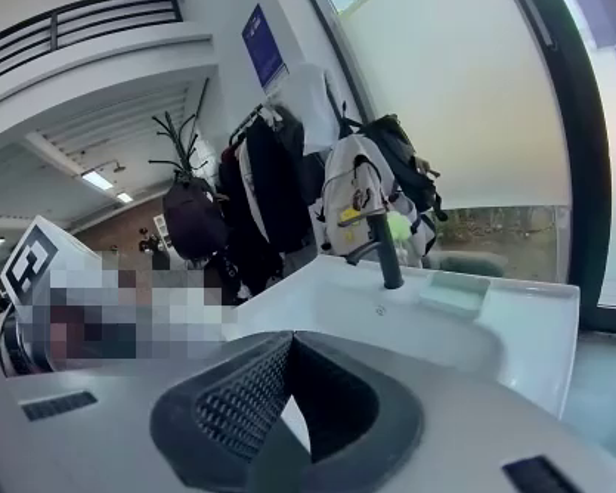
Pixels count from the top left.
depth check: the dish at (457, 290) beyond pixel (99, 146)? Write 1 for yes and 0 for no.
0
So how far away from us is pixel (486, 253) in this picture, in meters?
It's roughly 1.173 meters from the lens.
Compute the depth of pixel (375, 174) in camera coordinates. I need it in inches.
The camera is 26.9 inches from pixel (375, 174).
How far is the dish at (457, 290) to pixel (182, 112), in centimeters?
About 379.2 centimeters apart.
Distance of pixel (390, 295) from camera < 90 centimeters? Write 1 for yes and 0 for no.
1
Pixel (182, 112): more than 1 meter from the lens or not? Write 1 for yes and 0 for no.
1
